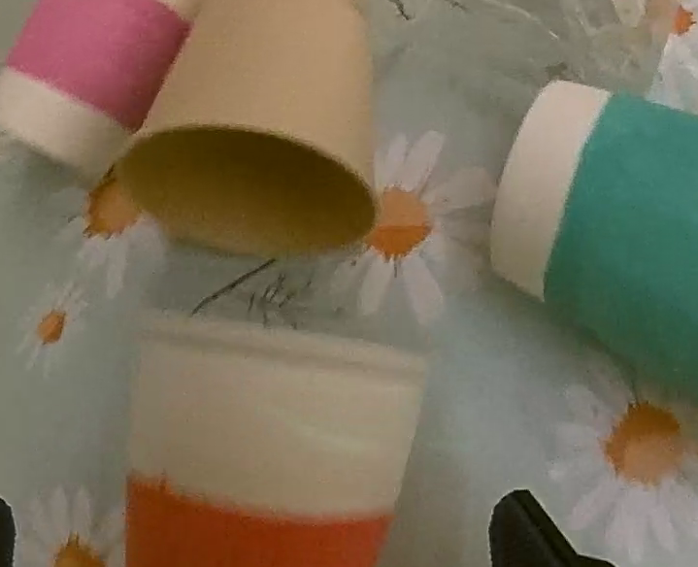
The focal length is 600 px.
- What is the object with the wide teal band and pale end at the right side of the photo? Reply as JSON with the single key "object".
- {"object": "cup"}
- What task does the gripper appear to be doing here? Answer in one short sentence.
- It seems to be picking up or stacking cups.
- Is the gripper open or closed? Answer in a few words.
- It is open.
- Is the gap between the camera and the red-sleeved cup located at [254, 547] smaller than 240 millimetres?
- yes
